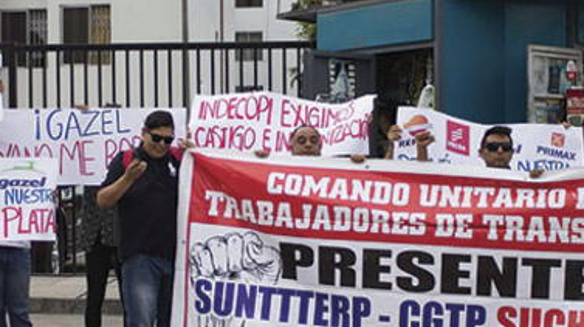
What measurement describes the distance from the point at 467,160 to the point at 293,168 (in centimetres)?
298

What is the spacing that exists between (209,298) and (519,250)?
201cm

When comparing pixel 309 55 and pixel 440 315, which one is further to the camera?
pixel 309 55

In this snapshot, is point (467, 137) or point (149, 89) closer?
point (467, 137)

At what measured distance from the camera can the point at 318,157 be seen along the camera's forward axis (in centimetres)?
742

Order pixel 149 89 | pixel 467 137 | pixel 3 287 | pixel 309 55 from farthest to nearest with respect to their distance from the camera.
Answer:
pixel 149 89, pixel 309 55, pixel 467 137, pixel 3 287

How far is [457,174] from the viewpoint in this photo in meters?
7.14

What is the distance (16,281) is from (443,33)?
5.61 meters

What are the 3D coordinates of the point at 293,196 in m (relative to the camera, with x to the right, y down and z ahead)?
(0.01, 0.21, 7.23)

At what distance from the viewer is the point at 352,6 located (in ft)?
41.8

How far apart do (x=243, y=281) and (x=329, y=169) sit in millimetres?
927

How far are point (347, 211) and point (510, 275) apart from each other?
1.09 meters

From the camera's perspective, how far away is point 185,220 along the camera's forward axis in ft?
24.1

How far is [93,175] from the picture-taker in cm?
1074

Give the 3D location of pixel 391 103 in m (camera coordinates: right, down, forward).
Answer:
(1.19, -0.73, 13.26)

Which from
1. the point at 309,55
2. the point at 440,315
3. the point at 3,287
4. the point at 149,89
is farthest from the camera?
the point at 149,89

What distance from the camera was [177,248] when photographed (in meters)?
7.34

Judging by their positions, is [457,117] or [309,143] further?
[457,117]

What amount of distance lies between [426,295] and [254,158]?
1453 mm

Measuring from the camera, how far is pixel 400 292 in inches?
276

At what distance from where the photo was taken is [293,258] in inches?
283

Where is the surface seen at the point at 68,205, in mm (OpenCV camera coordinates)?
(-2792, 526, 13550)

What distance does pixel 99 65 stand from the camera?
1221 centimetres
